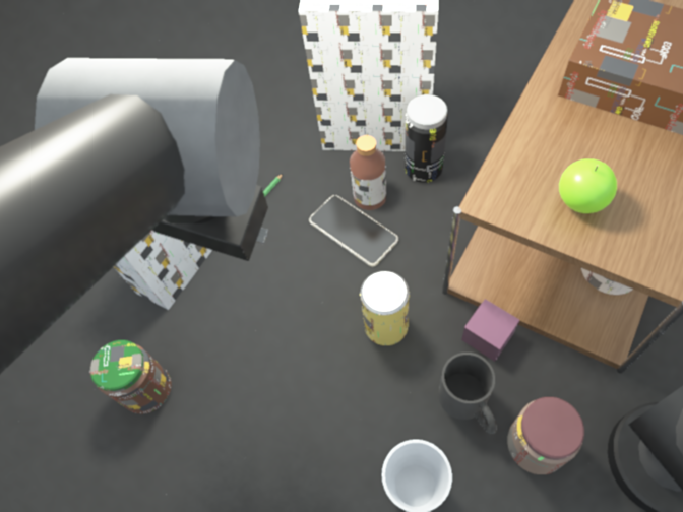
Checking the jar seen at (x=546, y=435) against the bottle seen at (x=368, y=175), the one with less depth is the jar.
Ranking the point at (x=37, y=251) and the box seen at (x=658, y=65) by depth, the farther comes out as the box seen at (x=658, y=65).
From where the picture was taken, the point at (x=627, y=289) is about 0.858 m away.
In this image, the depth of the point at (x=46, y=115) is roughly 0.359 m.
